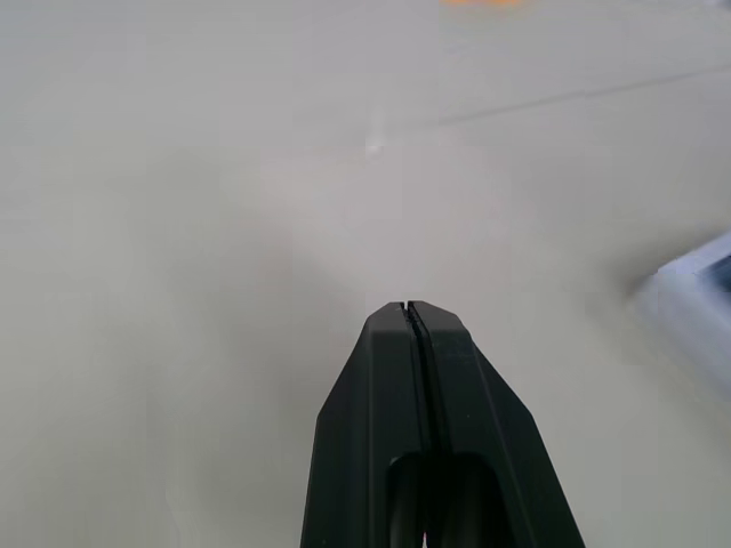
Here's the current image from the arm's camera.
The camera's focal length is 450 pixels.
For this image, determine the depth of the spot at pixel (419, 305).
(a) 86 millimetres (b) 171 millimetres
(a) 86 millimetres
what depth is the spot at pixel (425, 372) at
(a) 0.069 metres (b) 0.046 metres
(a) 0.069 metres
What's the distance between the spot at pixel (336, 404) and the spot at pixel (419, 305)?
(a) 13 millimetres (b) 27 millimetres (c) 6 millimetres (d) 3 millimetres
(b) 27 millimetres
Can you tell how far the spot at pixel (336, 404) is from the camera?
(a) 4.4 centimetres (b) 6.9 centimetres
(b) 6.9 centimetres
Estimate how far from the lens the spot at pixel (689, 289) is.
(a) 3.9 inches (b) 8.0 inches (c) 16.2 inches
(b) 8.0 inches
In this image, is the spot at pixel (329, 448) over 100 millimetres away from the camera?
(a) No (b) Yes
(a) No
